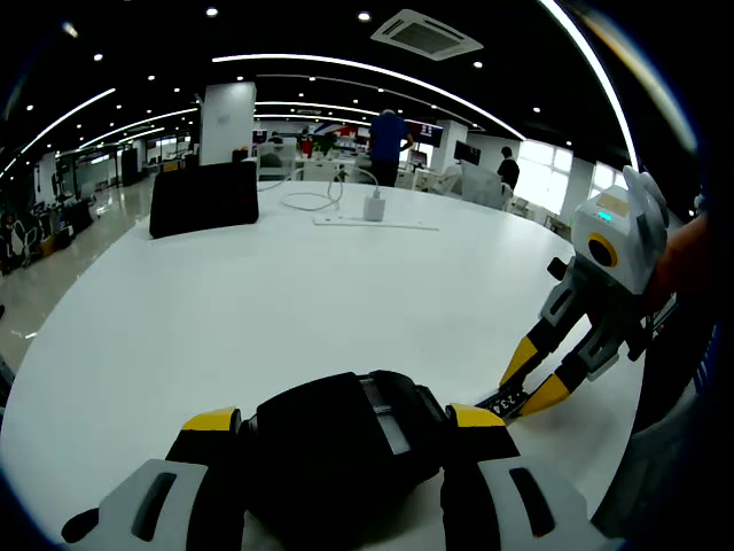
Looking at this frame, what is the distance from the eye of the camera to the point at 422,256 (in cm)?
39.4

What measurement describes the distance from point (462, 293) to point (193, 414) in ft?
1.067

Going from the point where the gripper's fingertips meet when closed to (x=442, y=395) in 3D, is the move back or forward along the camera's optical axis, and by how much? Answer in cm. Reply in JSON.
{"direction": "forward", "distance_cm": 5.3}

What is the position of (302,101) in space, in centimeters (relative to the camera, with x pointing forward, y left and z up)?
(464.0, 127.9, 471.8)

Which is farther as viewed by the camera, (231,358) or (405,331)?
(405,331)

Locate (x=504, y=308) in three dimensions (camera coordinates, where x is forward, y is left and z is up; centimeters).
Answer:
(29.1, -20.7, -2.3)

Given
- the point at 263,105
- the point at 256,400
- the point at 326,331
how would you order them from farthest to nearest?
1. the point at 263,105
2. the point at 326,331
3. the point at 256,400

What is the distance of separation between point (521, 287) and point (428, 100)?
556.4cm

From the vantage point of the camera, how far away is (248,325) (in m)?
0.207

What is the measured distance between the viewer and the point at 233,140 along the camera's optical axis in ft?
12.637

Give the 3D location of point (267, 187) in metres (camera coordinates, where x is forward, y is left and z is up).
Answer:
(0.764, 0.300, 0.362)

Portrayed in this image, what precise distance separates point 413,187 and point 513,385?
3738 millimetres

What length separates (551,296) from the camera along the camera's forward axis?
16.4 centimetres

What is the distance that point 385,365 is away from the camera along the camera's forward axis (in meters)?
0.191

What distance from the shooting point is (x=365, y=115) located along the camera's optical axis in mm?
5081

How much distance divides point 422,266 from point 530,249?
0.522 metres

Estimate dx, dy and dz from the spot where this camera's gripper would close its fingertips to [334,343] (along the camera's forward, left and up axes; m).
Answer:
(0.089, 0.020, 0.014)

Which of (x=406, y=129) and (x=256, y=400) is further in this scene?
(x=406, y=129)

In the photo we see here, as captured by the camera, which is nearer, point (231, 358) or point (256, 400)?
point (256, 400)

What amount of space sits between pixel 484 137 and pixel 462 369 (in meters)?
7.352

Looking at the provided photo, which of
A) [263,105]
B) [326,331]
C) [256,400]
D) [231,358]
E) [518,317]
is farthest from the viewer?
[263,105]

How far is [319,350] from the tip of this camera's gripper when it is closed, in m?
0.087

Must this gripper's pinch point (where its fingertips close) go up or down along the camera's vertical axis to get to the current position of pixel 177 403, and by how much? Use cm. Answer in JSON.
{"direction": "down", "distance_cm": 2.1}

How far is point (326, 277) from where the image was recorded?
29.6 cm

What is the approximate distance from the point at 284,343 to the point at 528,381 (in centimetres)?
23.2

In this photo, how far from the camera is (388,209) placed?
0.656 m

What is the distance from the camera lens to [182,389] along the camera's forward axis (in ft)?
0.449
